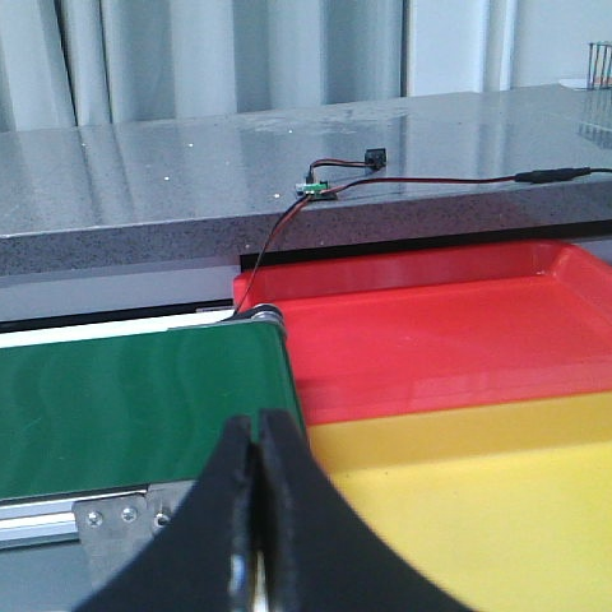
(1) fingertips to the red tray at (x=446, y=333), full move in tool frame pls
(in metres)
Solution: It's 0.158 metres to the right, 0.147 metres down and 0.384 metres forward.
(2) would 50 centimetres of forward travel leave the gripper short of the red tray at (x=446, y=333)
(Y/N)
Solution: N.
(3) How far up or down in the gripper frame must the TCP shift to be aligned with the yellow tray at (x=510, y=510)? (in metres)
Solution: Shift 0.161 metres down.
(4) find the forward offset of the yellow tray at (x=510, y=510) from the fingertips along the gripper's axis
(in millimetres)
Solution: Estimated 183 millimetres.
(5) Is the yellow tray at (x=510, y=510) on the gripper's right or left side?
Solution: It's right for the yellow tray at (x=510, y=510).
